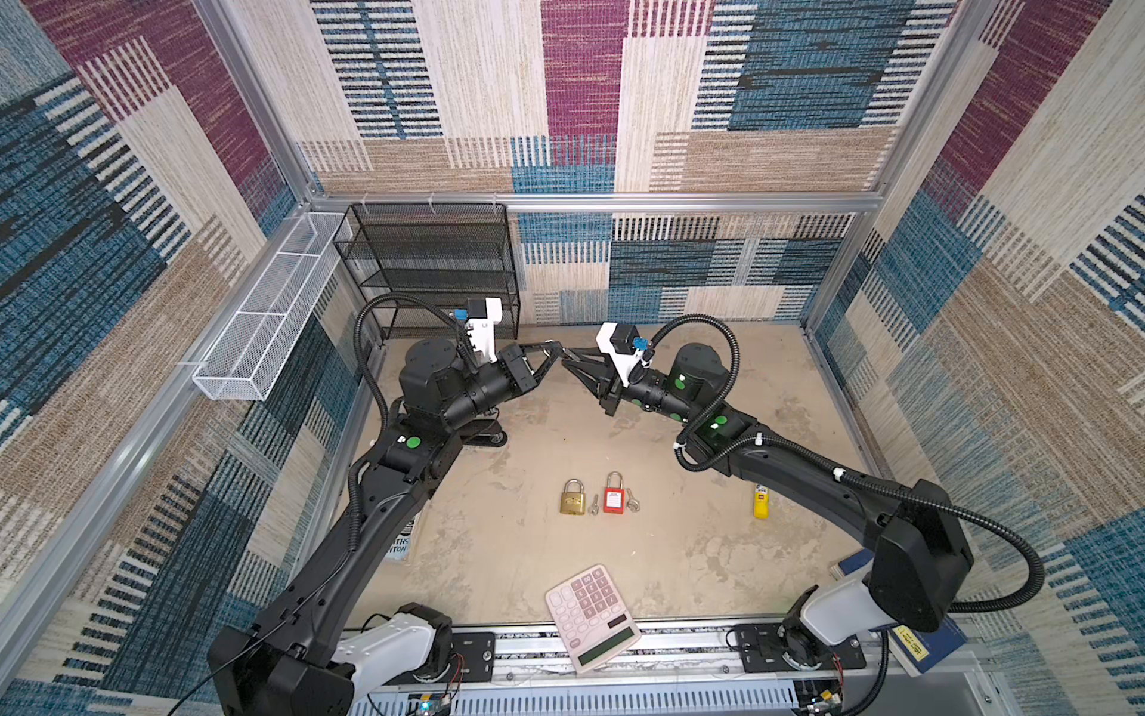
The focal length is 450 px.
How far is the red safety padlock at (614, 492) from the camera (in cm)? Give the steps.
Opposite edges: (614, 469), (614, 514)
True span ≈ 9.3 cm
Apparent span = 514 - 469 = 45 px
Distance from the camera = focal length · true span / apparent span = 450 · 9.3 / 45 = 93.0 cm
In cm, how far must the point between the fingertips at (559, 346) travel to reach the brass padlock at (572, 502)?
38.3
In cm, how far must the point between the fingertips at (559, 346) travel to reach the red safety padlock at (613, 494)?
38.8
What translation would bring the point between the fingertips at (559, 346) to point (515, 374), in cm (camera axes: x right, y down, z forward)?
-5.2, 4.0, -8.3
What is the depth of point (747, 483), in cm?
94.9
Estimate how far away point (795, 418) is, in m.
1.054
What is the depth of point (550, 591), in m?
0.802
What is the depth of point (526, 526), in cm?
88.7
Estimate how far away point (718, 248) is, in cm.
111.3
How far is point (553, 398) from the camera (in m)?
1.087
